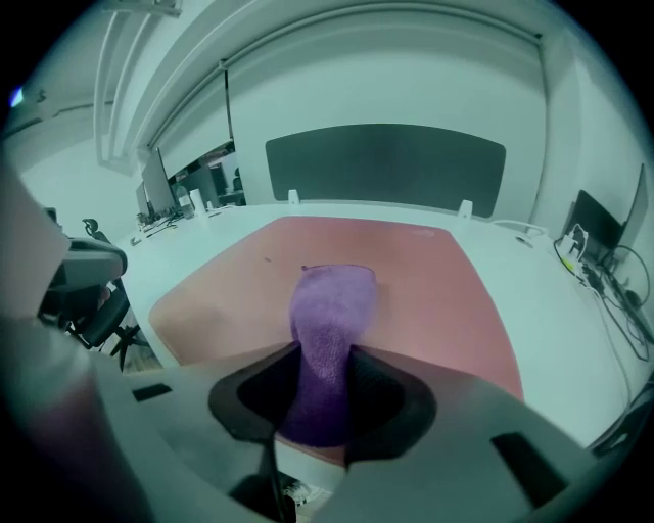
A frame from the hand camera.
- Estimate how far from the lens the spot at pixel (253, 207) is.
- Around 0.619 m.
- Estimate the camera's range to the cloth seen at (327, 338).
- About 0.097 m.
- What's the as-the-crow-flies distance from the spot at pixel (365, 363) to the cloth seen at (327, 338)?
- My estimate is 0.031 m.
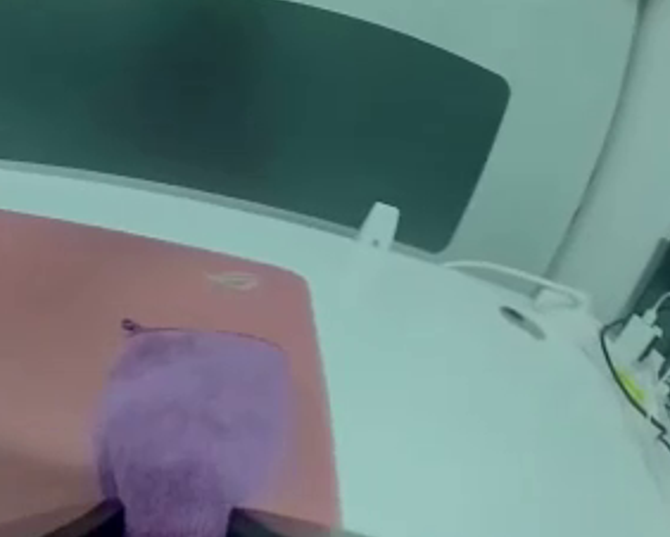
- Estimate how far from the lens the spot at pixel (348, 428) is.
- Around 0.175 m.
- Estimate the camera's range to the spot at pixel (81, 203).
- About 0.324 m.
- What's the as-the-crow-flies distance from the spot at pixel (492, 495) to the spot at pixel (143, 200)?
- My estimate is 0.417 m.
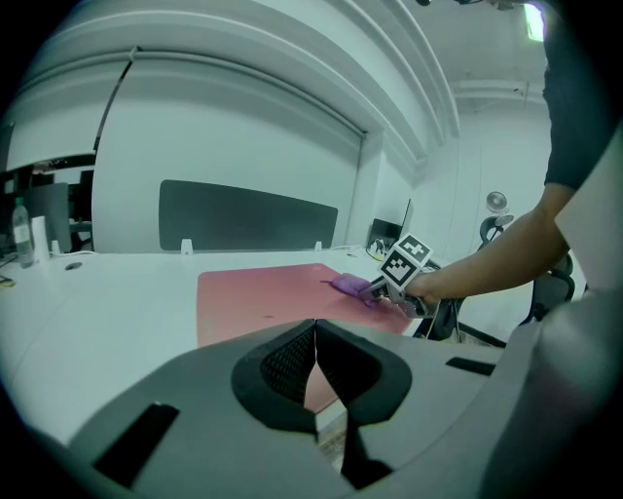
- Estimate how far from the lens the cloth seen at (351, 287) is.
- Around 0.382 m.
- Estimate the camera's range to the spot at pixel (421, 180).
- About 1.519 m.
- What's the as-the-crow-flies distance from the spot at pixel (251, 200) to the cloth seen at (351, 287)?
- My estimate is 0.458 m.
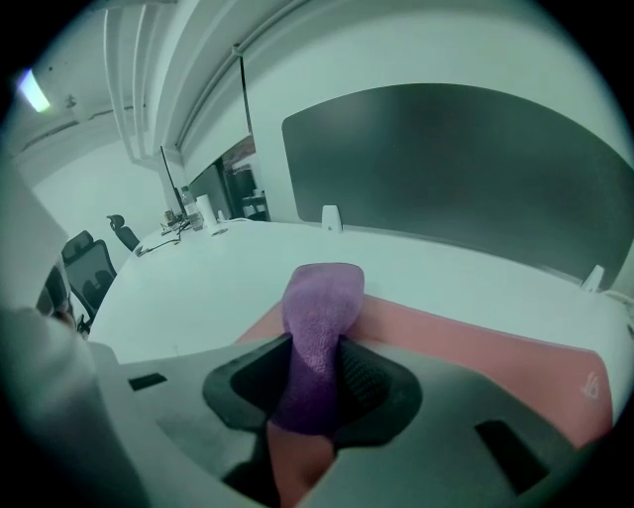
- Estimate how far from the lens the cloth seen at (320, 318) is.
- Around 0.102 m.
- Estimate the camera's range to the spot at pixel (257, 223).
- About 0.484 m.
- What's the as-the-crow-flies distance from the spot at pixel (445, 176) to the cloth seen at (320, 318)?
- My estimate is 0.246 m.
